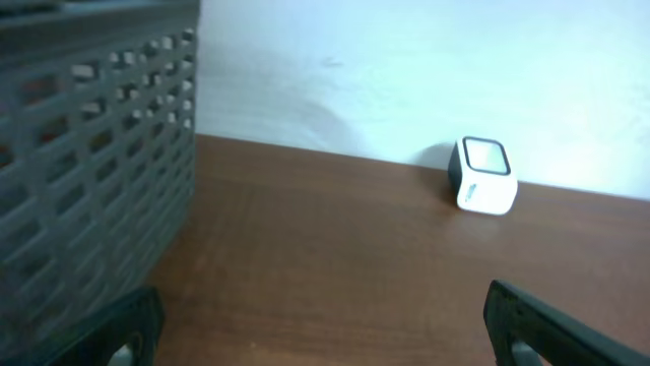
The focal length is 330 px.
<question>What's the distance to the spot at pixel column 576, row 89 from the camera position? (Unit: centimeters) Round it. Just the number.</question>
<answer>57</answer>
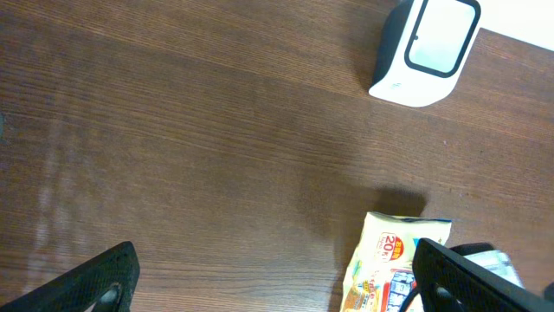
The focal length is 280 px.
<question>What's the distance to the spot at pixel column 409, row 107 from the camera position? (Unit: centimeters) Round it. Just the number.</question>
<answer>40</answer>
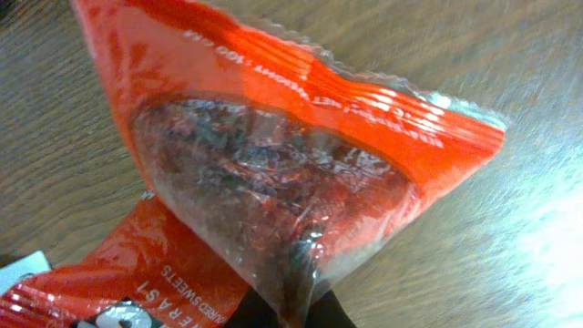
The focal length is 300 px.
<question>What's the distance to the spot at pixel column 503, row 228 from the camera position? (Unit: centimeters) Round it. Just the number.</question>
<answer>10</answer>
